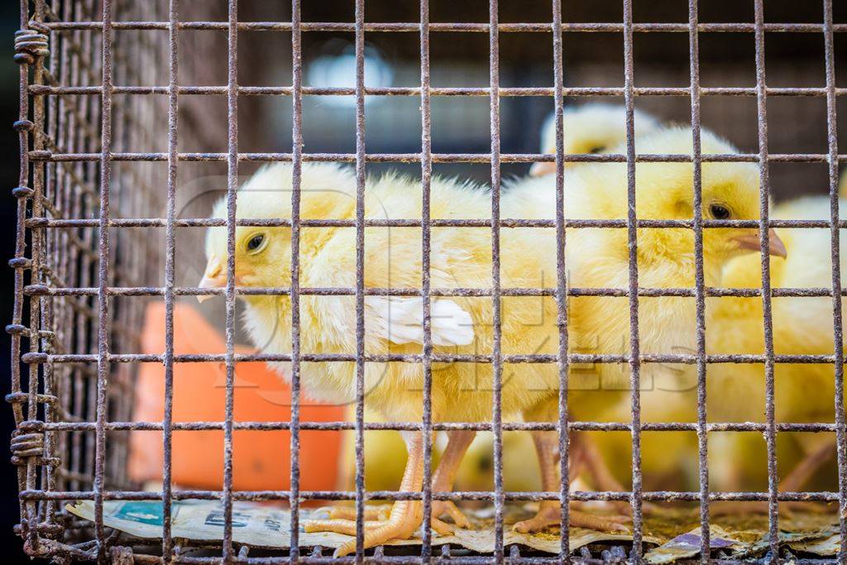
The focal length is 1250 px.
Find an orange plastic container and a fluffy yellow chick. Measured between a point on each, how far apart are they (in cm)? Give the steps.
Orange plastic container: at (210, 408), depth ≈ 32.0 cm
Fluffy yellow chick: at (394, 313), depth ≈ 23.8 cm
Offset in the image plane ≈ 5.6 cm
Depth offset = 32.0 − 23.8 = 8.2 cm
Distance = √(offset in the image plane² + depth offset²) = √(5.6² + 8.2²) = 9.9 cm
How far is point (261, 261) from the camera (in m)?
0.259
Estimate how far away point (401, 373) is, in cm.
24.3
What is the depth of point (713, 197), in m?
0.257
